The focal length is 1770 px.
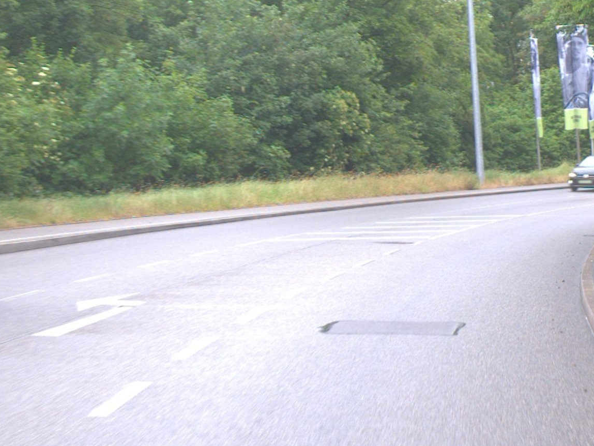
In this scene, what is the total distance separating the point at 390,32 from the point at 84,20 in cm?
1852

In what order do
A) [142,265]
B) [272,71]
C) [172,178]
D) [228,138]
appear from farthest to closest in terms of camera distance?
[272,71] > [228,138] > [172,178] > [142,265]

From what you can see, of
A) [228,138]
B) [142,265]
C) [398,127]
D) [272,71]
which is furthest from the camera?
[398,127]

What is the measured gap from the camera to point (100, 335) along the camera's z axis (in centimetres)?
1528

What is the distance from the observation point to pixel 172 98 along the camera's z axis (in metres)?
56.6

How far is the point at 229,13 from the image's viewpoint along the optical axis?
62.9 meters

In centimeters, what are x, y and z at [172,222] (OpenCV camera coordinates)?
(-268, 0, 3813)

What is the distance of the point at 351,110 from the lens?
66353 mm

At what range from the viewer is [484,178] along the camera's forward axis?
2826 inches

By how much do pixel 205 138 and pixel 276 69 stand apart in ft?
23.2

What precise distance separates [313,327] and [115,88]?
4027cm

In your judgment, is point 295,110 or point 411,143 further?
point 411,143

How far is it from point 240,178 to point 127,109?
9.10 m

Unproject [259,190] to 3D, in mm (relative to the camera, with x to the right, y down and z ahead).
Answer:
(-1139, -964, 53638)

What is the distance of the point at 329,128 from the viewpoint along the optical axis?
218 feet

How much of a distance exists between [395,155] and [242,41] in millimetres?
9109

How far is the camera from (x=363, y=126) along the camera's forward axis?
6690cm

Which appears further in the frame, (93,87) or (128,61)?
(128,61)

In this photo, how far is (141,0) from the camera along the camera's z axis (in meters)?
63.5

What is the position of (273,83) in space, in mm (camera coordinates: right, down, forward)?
(-858, -5016, 64004)

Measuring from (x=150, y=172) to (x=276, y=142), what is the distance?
976 centimetres

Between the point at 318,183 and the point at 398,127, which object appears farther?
the point at 398,127

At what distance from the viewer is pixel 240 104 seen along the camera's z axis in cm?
5850
